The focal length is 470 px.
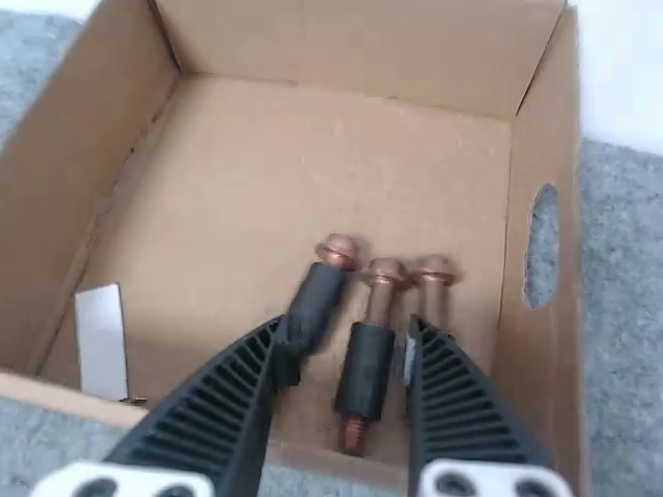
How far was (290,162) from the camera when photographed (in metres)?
0.23

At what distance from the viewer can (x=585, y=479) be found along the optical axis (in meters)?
0.11

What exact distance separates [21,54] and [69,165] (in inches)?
4.93

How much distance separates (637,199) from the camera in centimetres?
22.1

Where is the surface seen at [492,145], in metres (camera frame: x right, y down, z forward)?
(0.080, -0.051, 0.233)

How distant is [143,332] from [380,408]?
10.1cm

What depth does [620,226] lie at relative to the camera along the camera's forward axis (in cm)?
21.5

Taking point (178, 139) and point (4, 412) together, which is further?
point (178, 139)

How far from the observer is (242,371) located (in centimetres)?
10.7

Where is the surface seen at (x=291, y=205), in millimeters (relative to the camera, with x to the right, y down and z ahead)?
(-19, -20, 222)

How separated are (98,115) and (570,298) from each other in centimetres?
19.8

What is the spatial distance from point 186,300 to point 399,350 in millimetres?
92

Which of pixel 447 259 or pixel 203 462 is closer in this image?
pixel 203 462

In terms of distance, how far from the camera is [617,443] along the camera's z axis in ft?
0.58

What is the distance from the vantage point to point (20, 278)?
178 mm

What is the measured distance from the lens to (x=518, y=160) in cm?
21.8

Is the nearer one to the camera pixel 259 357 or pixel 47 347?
pixel 259 357

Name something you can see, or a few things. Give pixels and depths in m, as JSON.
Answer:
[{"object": "white label", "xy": [102, 341], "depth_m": 0.195}]
